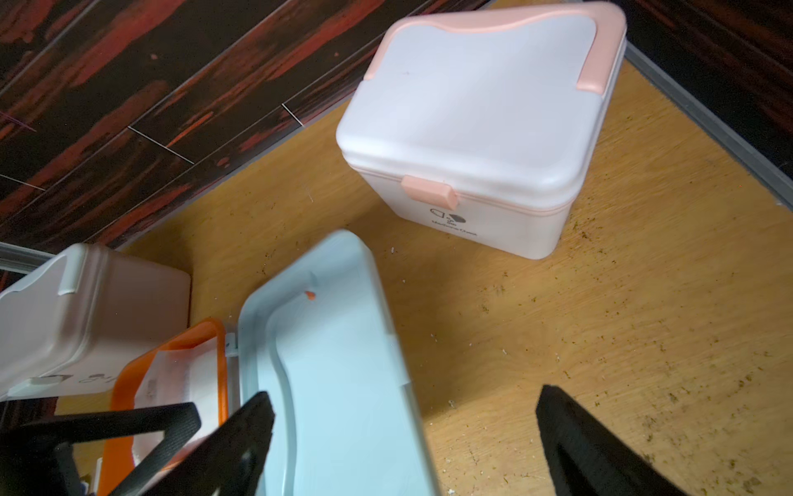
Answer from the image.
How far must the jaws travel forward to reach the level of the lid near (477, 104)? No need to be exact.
Around 0.17 meters.
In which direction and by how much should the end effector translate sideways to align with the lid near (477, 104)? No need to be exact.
Right 0.05 meters.
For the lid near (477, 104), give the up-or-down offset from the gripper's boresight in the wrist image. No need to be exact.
Up 0.08 meters.
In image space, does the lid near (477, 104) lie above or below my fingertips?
Above.
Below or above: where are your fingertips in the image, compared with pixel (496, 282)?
Below.
